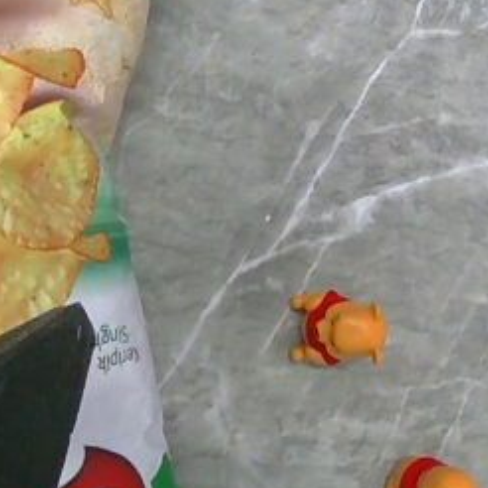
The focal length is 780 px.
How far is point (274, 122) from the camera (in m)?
0.349
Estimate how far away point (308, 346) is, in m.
0.336
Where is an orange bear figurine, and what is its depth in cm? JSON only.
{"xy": [344, 328], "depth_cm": 30.8}
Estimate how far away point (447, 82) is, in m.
0.390
